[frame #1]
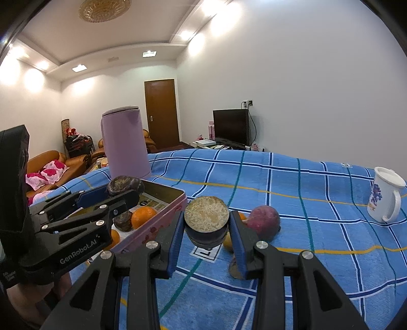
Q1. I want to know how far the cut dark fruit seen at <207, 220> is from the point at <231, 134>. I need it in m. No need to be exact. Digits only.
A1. 2.0

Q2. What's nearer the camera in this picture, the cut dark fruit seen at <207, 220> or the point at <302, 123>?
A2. cut dark fruit seen at <207, 220>

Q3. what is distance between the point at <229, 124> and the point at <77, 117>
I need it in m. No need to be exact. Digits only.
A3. 4.0

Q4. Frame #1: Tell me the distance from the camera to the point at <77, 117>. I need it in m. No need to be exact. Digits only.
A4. 3.0

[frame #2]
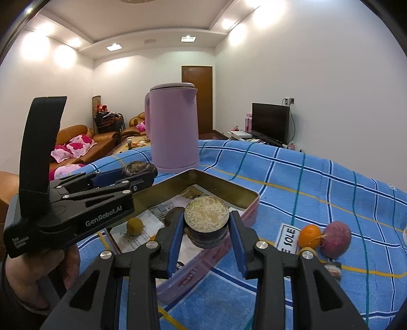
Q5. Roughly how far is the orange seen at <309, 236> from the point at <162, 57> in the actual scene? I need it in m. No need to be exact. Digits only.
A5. 4.7

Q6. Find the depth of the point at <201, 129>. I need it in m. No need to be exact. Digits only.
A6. 4.4

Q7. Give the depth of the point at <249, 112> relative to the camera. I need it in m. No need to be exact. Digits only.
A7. 2.5

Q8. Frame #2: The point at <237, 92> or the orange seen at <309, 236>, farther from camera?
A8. point at <237, 92>

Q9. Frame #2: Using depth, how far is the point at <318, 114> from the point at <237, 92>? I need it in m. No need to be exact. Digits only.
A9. 2.0

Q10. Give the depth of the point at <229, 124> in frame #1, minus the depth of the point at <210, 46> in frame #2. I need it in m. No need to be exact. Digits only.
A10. -1.3

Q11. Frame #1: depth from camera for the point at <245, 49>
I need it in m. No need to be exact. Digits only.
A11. 1.4

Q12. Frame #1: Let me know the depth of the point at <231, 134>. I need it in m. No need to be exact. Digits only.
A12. 2.0

